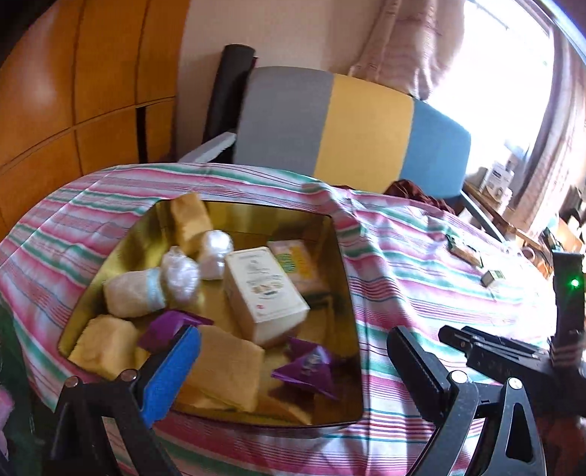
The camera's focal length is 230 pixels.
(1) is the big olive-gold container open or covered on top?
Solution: open
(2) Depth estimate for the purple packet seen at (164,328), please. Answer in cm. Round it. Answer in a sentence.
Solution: Relative to the camera, the purple packet seen at (164,328) sits at a depth of 17 cm.
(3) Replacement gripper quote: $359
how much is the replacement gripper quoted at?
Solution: $359
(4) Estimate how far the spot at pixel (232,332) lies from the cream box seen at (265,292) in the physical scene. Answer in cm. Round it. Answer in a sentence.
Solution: Between the cream box seen at (265,292) and the spot at pixel (232,332), the distance is 6 cm.
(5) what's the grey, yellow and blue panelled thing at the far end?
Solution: a headboard
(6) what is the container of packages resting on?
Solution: It's on a bed with a striped, multicoloured cover.
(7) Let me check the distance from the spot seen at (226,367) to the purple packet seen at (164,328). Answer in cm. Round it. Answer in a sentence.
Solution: The distance separating the spot seen at (226,367) and the purple packet seen at (164,328) is roughly 7 cm.
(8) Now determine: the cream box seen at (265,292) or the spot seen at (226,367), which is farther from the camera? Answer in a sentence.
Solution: Depth comparison of the cream box seen at (265,292) and the spot seen at (226,367): the farther is the cream box.
